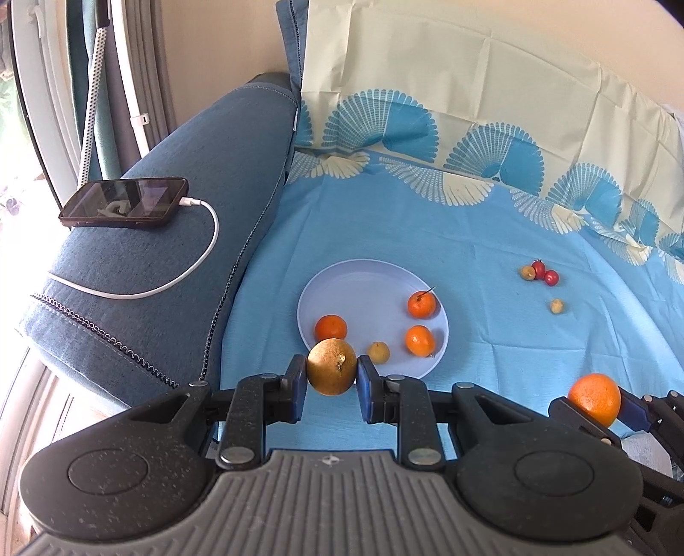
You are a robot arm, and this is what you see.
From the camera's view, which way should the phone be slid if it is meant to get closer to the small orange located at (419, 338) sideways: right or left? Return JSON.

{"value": "right"}

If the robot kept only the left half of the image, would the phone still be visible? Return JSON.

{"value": "yes"}

